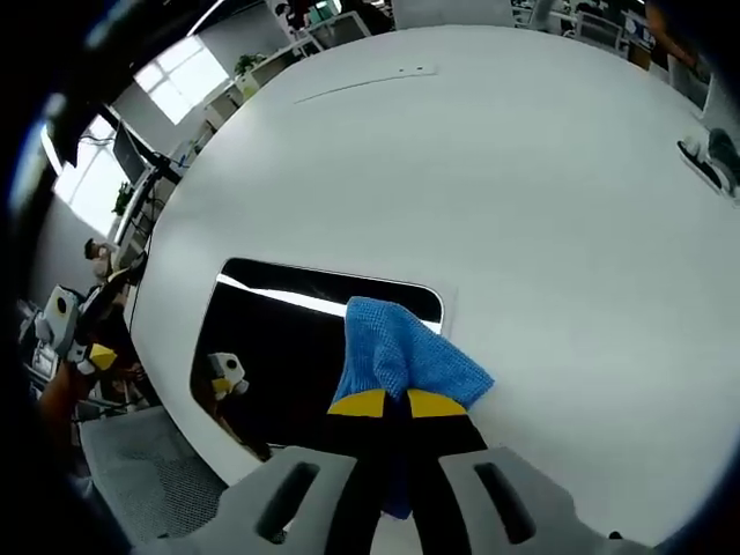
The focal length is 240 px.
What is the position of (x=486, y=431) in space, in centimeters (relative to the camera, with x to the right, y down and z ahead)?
(5.9, 8.5, 10.9)

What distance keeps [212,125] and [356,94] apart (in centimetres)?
504.2

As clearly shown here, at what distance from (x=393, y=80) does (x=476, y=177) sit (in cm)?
27.4

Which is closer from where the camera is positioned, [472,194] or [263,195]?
[472,194]

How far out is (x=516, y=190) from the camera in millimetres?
158

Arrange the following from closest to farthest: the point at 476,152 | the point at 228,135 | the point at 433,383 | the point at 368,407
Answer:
the point at 368,407
the point at 433,383
the point at 476,152
the point at 228,135

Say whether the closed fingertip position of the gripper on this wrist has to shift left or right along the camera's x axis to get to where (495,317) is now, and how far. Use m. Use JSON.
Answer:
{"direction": "right", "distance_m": 0.056}

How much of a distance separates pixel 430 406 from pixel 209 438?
22.8cm

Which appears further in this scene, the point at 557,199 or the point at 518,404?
the point at 557,199

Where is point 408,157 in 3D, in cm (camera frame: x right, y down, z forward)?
(2.5, -11.4, 20.3)

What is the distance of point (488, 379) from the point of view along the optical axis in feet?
0.348

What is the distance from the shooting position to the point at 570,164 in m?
0.149

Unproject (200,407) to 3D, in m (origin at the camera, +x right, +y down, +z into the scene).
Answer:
(-0.185, 0.129, 0.172)

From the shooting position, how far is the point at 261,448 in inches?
5.45

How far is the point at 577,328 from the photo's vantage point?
0.363ft

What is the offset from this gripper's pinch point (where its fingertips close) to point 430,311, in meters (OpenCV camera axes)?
(0.018, -0.038, 0.013)

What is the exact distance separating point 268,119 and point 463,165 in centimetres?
43.6

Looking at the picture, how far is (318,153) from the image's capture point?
253 mm

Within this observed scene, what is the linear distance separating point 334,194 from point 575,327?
218mm

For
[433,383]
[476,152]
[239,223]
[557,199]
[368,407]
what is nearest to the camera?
[368,407]

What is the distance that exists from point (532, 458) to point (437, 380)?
0.273 ft

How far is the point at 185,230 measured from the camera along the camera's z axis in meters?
0.320

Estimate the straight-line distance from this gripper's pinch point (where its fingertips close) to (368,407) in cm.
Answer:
4.5

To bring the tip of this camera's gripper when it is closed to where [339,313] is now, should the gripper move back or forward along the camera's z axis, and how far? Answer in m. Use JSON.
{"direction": "forward", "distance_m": 0.032}

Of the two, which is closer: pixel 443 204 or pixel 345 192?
pixel 443 204

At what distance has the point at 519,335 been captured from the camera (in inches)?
4.85

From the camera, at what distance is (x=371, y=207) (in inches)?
7.53
